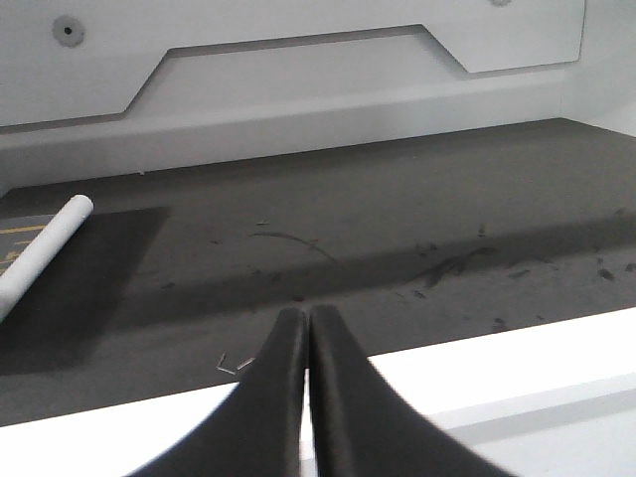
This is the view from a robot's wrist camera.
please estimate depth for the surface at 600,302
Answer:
Estimated at 461 millimeters.
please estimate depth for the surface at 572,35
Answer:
Estimated at 1054 millimeters.
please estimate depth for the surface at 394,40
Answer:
Estimated at 1003 millimeters.
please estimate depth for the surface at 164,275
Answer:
Estimated at 578 millimeters.
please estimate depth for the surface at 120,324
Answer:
Estimated at 489 millimeters.
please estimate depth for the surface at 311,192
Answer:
Estimated at 814 millimeters.
